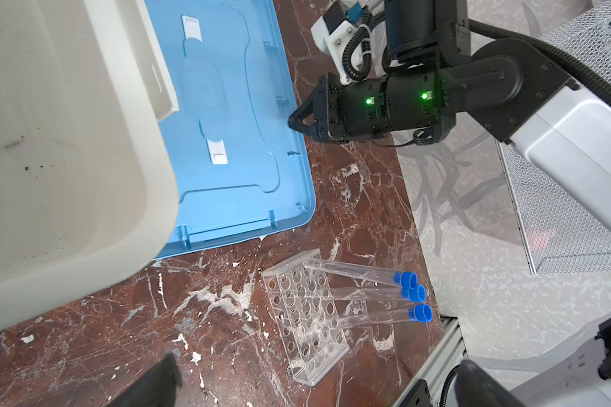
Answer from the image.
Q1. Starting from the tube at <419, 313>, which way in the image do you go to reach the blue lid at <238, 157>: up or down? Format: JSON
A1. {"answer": "up"}

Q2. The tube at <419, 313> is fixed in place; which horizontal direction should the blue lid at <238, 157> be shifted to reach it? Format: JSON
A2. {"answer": "right"}

